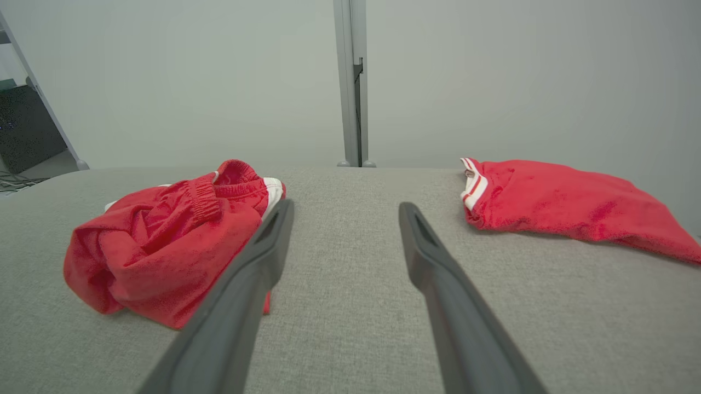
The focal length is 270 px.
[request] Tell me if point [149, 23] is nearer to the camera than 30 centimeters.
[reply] nope
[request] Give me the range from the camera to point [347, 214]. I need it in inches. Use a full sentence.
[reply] In this image, the depth of point [347, 214] is roughly 12.2 inches.
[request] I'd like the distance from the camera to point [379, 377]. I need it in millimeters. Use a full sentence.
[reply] Point [379, 377] has a depth from the camera of 167 millimeters.
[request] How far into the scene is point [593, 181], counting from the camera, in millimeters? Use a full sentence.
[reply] The z-distance from the camera to point [593, 181] is 302 millimeters.
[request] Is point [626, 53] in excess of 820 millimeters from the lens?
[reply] nope
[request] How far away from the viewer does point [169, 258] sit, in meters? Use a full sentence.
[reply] Seen from the camera, point [169, 258] lies at a depth of 0.176 meters.
